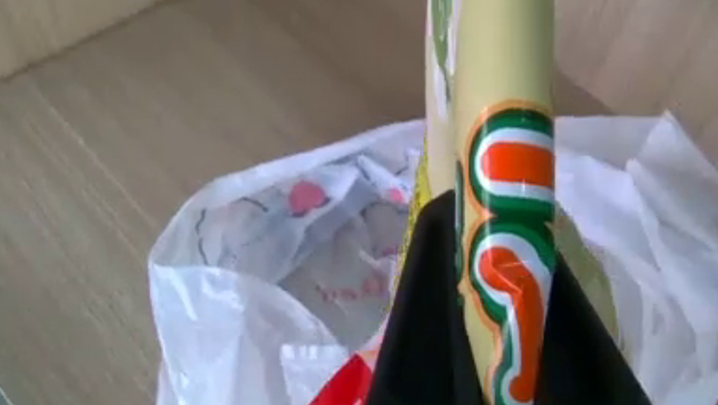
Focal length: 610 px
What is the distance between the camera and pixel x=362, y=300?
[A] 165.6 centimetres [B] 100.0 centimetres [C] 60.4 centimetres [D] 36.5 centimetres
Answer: D
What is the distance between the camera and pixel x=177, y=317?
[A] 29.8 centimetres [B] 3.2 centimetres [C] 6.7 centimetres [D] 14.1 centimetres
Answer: A
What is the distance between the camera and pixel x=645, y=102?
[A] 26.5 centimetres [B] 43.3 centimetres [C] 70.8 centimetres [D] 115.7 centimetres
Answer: B
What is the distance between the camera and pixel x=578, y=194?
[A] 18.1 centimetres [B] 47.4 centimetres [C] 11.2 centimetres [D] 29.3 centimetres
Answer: D
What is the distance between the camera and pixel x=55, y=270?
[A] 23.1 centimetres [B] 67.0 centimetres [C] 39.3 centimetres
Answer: C
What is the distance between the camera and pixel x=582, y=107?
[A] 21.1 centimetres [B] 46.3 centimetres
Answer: B
